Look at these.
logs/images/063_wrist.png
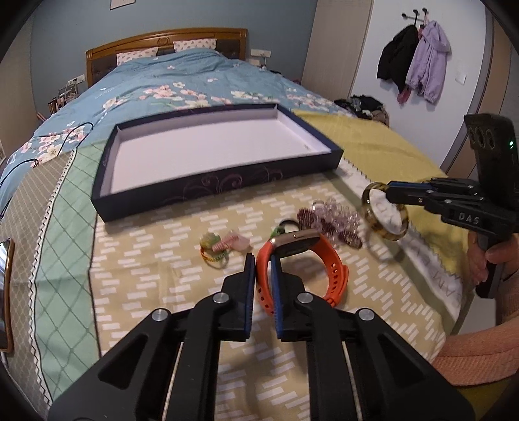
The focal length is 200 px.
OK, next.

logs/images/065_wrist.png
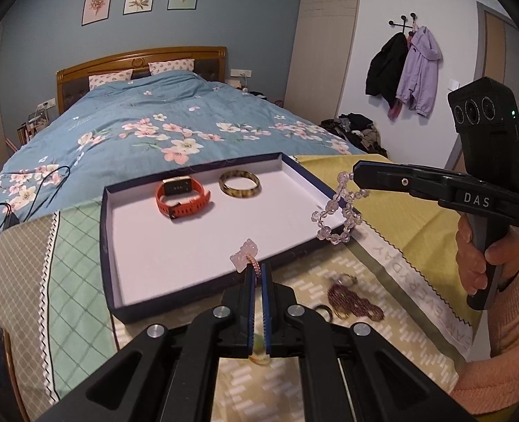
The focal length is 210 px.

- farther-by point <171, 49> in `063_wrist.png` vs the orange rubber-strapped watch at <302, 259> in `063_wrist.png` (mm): 1187
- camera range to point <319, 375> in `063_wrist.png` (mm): 37
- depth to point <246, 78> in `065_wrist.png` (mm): 2140
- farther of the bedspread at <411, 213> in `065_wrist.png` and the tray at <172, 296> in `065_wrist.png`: bedspread
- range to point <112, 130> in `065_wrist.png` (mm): 571
